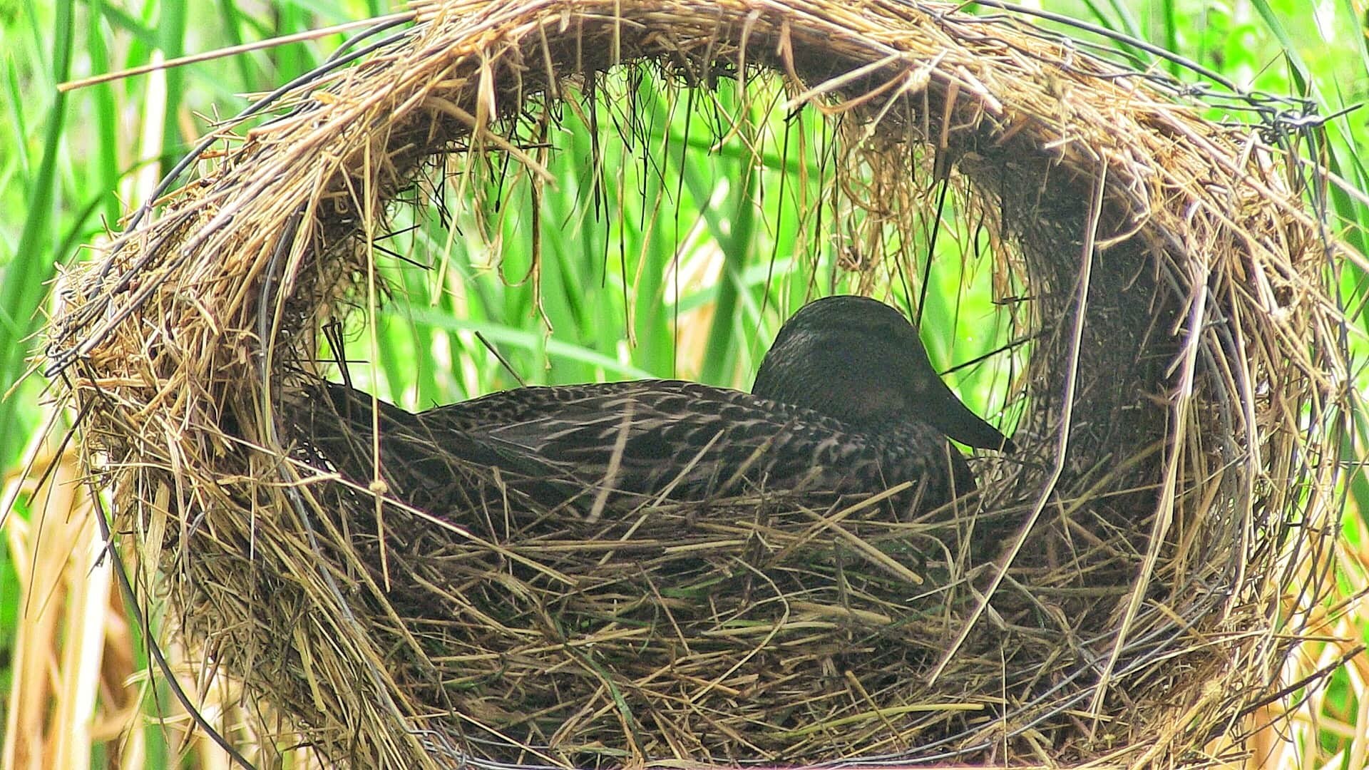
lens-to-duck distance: 101.7 centimeters
